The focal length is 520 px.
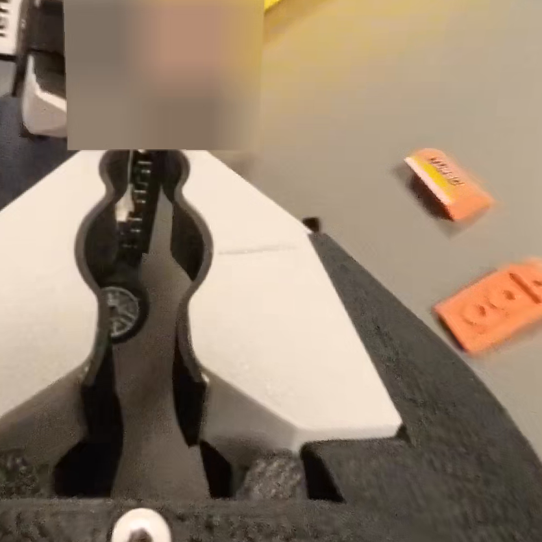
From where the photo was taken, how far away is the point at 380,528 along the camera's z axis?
6.1cm

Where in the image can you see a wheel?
[124, 306]

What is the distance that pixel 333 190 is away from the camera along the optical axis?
23.5 cm

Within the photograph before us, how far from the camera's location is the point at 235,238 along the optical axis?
0.096 meters

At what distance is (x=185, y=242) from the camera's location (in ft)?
0.342

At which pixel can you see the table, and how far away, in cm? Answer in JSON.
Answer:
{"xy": [535, 97], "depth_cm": 21.3}

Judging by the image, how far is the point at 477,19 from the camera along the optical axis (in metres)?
0.260
